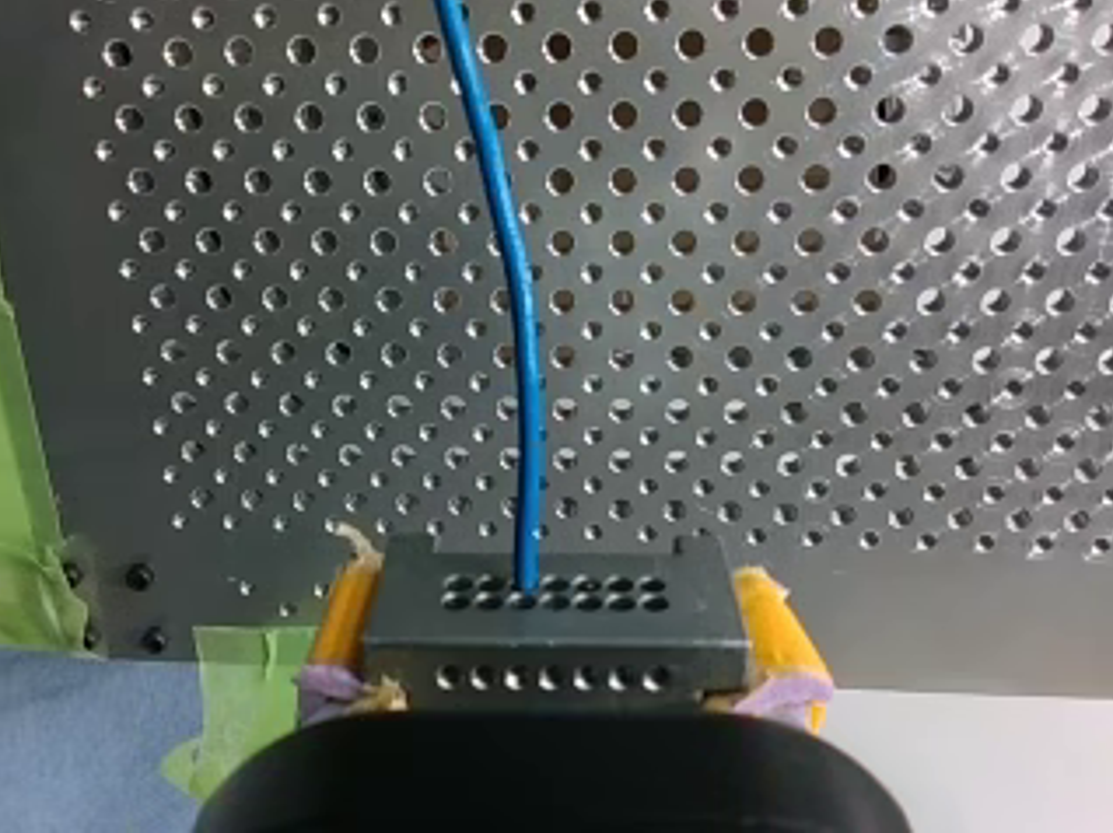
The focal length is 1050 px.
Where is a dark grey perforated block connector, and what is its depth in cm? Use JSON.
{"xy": [551, 642], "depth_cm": 11.0}
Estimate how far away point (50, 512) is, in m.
0.415
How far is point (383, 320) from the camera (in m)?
0.366
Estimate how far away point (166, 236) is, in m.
0.360
